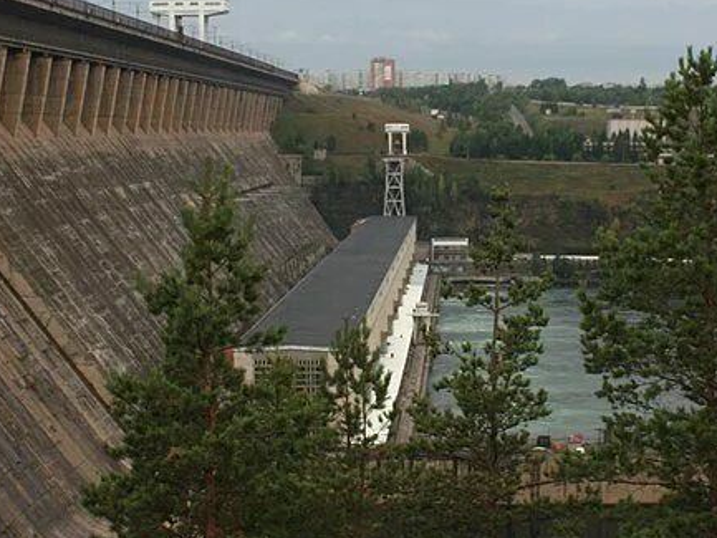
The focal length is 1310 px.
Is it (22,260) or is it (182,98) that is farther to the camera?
(182,98)

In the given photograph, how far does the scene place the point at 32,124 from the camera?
49102 mm

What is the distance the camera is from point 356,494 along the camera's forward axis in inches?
925

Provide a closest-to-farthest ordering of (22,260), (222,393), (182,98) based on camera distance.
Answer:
1. (222,393)
2. (22,260)
3. (182,98)

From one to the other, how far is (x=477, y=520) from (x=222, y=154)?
5676 centimetres

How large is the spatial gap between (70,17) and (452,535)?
37.5m

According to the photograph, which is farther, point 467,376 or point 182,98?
point 182,98

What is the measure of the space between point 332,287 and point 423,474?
39.8 metres

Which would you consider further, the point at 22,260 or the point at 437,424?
the point at 22,260

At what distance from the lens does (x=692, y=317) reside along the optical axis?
21.6m

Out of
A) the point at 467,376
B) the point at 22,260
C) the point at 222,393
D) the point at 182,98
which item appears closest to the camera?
the point at 222,393

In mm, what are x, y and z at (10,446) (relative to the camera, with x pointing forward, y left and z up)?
(28807, 7455, -3768)

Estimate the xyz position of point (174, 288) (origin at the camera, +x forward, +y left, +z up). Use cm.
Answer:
(1987, 275, -28)

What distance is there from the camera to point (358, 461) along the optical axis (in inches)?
960

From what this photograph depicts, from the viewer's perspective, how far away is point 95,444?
33052 mm

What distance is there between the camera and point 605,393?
22.0m

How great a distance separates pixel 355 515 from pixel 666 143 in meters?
8.52

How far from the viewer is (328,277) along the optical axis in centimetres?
6714

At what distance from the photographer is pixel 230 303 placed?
2013 cm

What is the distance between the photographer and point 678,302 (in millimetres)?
21778

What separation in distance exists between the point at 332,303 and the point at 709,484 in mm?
37219

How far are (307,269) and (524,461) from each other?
2110 inches

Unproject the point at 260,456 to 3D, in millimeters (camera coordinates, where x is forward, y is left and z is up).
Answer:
(19576, 1421, -2720)
